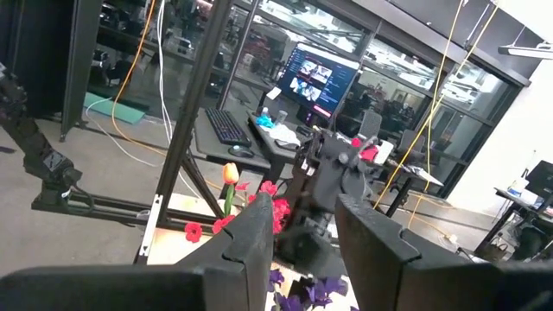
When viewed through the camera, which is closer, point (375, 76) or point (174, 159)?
point (174, 159)

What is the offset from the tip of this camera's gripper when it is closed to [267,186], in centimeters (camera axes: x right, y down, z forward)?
(-4.0, 4.5, 46.5)

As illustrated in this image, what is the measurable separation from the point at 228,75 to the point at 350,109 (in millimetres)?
1782

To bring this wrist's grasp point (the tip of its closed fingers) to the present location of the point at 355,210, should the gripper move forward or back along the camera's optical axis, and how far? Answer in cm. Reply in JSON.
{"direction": "back", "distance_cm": 2.1}

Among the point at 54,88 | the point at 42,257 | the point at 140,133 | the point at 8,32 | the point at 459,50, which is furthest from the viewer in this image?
the point at 459,50

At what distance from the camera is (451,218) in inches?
180.51

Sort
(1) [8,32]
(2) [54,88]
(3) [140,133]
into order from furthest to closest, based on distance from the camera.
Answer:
(3) [140,133]
(2) [54,88]
(1) [8,32]

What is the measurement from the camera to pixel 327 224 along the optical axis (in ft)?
1.11

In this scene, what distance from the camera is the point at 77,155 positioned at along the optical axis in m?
2.31

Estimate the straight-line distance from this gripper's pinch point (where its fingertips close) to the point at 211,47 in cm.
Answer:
59.2

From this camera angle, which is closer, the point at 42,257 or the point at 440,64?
the point at 42,257

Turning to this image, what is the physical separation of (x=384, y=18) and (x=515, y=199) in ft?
8.49

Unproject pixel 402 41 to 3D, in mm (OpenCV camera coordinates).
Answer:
(1636, -1554, 3778)

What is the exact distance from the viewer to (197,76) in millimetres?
636

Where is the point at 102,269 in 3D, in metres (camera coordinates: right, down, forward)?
(-0.023, 0.014, 0.035)

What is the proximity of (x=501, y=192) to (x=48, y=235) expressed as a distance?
4020 mm

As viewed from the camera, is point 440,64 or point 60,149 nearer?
point 60,149

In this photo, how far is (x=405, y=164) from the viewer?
321.2 centimetres

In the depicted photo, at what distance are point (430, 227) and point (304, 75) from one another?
3.29 m

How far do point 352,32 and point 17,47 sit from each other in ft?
11.24

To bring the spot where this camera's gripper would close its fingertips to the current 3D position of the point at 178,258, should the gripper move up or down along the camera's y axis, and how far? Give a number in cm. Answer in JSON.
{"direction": "down", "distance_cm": 24.9}

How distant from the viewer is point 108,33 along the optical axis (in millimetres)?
3066

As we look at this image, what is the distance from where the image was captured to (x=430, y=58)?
3.93m

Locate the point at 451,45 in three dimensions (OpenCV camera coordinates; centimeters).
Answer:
(235.2, -152.6, 384.2)

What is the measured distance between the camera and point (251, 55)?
11.913 ft

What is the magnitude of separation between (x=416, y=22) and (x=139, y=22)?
3.43 m

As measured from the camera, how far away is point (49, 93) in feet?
8.20
